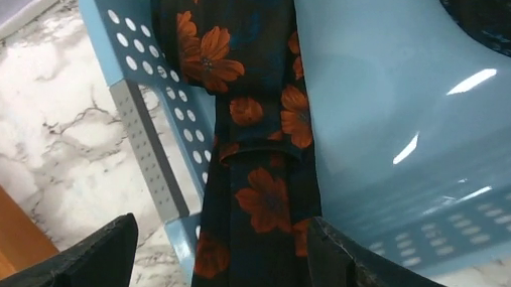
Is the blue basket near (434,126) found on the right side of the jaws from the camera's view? yes
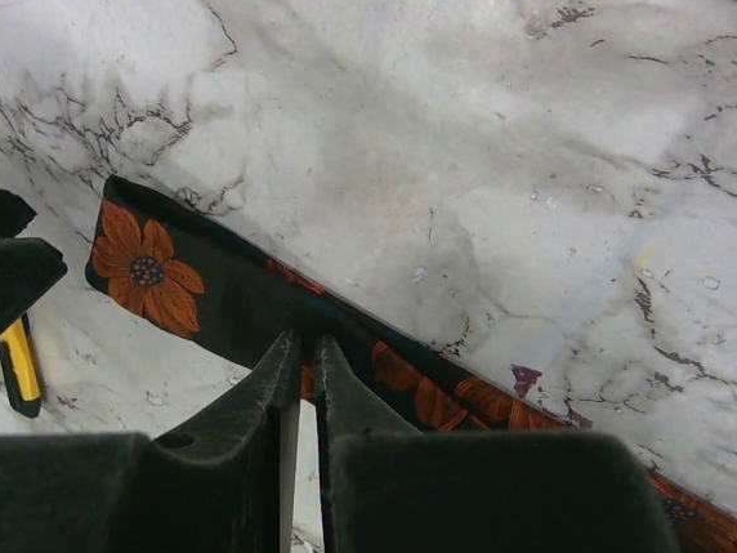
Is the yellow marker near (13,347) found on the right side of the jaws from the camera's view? no
